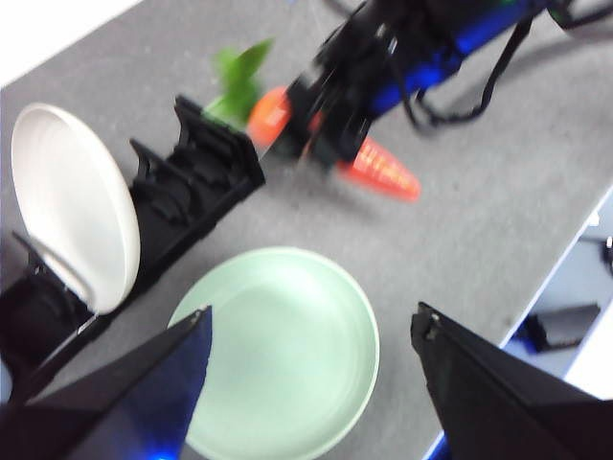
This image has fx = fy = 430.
Q1. What depth does the camera see the green plate at (283, 350) at?
A1. 413 millimetres.

Q2. Is the spot at (339, 15) farther from the camera than the spot at (141, 280), or is it the other way around?
A2. The spot at (339, 15).

Q3. The spot at (384, 198) — depth?
A3. 490 millimetres.

Q4. Give me the range from the camera to the spot at (315, 108).
A4. 371 millimetres.

Q5. Which is the more faraway one, the spot at (314, 428) or the spot at (488, 27)?
A5. The spot at (314, 428).

Q6. quick q: the spot at (277, 348) under 900 millimetres from the cam? True or false?
A6. True.

Q7. Find the distance between the spot at (141, 280) and the green plate at (283, 350).
A7. 167 millimetres.

